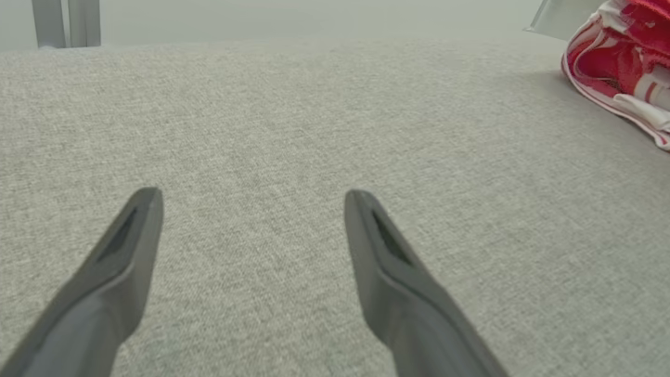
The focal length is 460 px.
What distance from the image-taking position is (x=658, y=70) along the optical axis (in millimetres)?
336

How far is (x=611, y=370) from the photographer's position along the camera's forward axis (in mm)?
166

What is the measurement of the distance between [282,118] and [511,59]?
27.5 centimetres

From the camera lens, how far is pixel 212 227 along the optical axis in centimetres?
15.8

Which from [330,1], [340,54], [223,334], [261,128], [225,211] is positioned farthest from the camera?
[330,1]

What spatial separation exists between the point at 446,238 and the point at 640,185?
0.498ft

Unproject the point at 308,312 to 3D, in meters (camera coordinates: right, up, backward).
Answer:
(-0.008, -0.038, -0.143)

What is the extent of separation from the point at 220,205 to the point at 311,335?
0.06 m

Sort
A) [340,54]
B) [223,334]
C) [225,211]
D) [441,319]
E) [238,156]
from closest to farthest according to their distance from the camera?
[441,319] < [223,334] < [225,211] < [238,156] < [340,54]

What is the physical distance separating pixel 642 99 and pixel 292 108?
0.25 m

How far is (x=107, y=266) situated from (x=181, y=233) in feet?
0.26

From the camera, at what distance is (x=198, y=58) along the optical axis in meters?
0.28

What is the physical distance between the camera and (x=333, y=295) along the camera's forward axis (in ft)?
0.50

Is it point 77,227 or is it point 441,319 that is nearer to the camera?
point 441,319

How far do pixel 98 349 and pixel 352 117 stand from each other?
0.668 feet

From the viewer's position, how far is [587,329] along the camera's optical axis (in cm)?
17.7

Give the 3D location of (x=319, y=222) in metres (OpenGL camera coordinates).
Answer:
(-0.006, -0.013, -0.176)

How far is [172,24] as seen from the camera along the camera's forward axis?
0.59m

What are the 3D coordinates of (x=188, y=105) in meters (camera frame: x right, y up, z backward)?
(-0.074, 0.043, -0.223)

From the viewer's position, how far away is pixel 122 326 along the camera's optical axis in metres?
0.07

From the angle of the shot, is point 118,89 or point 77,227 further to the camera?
point 118,89

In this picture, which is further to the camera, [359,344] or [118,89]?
[118,89]

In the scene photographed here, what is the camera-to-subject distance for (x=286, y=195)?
18.3 centimetres
